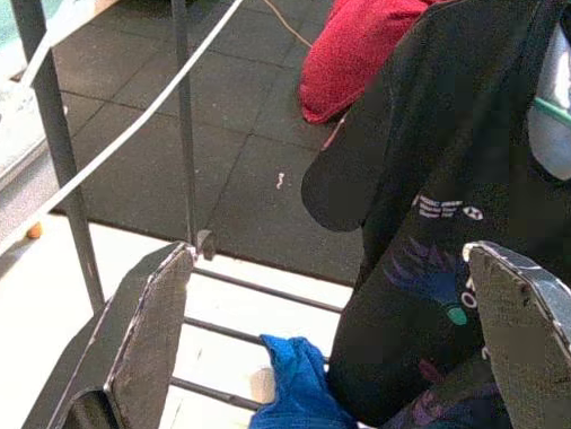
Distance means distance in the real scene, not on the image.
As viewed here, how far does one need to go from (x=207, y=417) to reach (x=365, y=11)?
1.124 metres

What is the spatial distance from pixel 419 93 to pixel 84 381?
0.365m

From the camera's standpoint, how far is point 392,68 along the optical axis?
1.282 ft

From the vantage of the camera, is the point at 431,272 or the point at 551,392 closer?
the point at 551,392

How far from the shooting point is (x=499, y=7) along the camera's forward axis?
326 mm

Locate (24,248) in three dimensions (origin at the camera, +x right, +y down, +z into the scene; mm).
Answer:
(-582, 76, 1034)

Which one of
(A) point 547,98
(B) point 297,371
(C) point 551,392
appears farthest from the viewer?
(B) point 297,371

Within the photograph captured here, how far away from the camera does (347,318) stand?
24.98 inches

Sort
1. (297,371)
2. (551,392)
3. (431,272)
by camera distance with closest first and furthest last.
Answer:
1. (551,392)
2. (431,272)
3. (297,371)

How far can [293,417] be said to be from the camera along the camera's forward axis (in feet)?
2.416

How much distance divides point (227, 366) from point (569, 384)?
0.889 metres

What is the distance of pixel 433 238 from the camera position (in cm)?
44.3

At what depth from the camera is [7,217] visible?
84.4 cm

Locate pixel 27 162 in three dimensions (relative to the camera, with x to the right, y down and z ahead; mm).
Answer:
(-461, -94, 824)

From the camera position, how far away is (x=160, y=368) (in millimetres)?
90

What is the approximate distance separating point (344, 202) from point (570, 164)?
0.216 meters

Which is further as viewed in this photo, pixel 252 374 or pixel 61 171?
pixel 252 374

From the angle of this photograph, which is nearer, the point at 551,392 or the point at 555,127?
the point at 551,392

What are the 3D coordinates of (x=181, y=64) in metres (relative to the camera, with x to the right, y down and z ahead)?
(-0.149, -0.213, 0.649)

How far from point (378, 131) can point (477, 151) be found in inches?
3.55

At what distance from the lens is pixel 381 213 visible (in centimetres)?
47.6

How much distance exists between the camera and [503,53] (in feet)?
1.089

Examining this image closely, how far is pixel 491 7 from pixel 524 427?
1.072 ft
